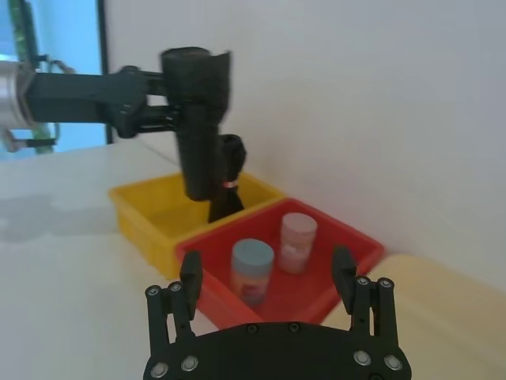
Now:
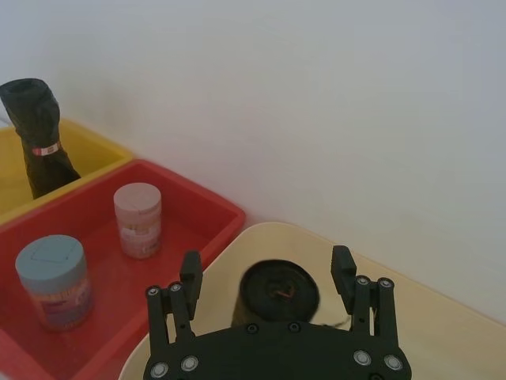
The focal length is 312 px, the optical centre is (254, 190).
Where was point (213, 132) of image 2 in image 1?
[360, 178]
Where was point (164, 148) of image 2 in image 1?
[313, 190]
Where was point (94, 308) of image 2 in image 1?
[263, 303]
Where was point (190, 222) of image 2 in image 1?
[328, 251]
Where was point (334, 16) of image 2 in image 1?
[479, 95]
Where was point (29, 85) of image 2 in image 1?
[231, 138]
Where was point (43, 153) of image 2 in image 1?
[229, 185]
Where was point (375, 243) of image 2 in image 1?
out of view
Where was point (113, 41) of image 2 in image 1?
[286, 111]
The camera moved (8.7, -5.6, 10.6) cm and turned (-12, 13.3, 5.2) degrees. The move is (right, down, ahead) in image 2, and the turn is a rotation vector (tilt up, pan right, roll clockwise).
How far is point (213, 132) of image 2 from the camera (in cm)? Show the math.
Same point in image 1: (360, 178)
Lens distortion: small
Without the rotation = (360, 178) rotated by (12, -13.3, -5.2) degrees = (281, 107)
Disparity in x = 281 - 213 = 68 px
Pixels from centre = 281 - 254 = 27 px
Depth = (focal length * move right - pixels from centre * move ahead) / disparity = (312 * 8.7 - 27 * 10.6) / 68 = (2714.4 - 286.2) / 68 = 2428.2 / 68 = 35.7 cm
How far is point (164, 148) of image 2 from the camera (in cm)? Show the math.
Same point in image 1: (313, 190)
Lens distortion: small
Without the rotation = (313, 190) rotated by (12, -13.3, -5.2) degrees = (237, 122)
Disparity in x = 237 - 164 = 73 px
Pixels from centre = 237 - 254 = -17 px
Depth = (focal length * move right - pixels from centre * move ahead) / disparity = (312 * 8.7 - (-17) * 10.6) / 73 = (2714.4 - (-180.2)) / 73 = 2894.6 / 73 = 39.7 cm
